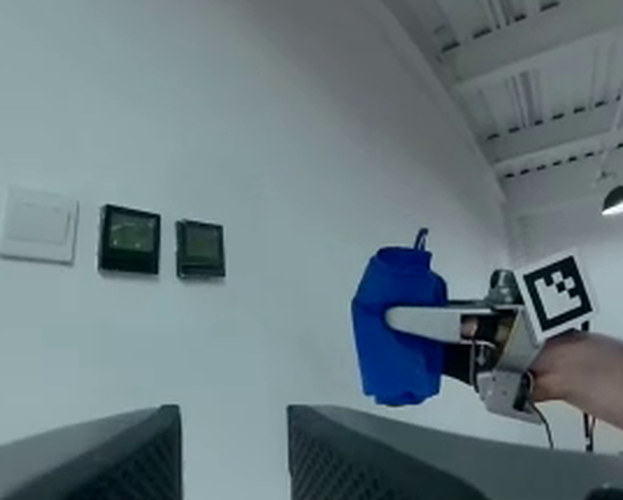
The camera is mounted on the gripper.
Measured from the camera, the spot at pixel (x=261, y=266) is 0.65 meters away.
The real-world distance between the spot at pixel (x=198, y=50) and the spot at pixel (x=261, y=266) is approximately 0.45 meters.
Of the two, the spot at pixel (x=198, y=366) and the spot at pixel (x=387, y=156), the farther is the spot at pixel (x=387, y=156).
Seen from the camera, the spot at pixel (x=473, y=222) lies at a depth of 2.51 meters.
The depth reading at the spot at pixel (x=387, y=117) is 1.43 meters.
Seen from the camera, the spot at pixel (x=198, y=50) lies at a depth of 0.61 meters.
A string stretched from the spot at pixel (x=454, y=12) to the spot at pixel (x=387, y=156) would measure 1.64 meters.
